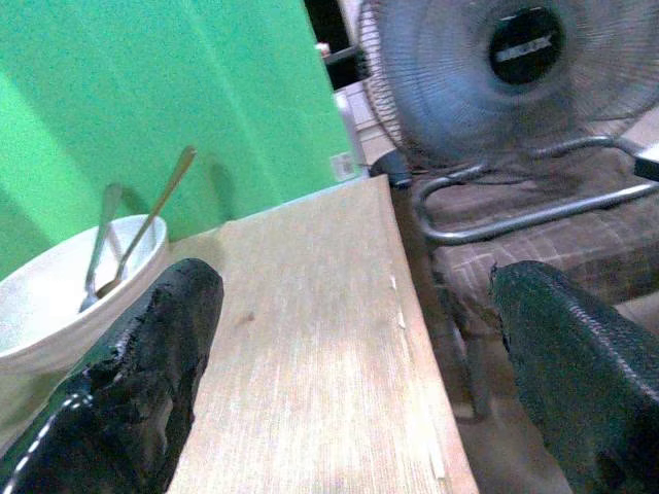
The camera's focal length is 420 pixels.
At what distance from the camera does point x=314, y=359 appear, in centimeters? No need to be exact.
24 cm.

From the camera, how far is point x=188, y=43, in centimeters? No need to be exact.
35 cm.

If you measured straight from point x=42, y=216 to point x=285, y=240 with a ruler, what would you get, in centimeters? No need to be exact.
27 cm.

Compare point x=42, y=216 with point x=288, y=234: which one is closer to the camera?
Point x=288, y=234.

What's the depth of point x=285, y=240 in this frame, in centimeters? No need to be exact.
37 cm.

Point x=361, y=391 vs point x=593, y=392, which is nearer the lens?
Point x=593, y=392.

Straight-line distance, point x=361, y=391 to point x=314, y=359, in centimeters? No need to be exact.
4 cm.

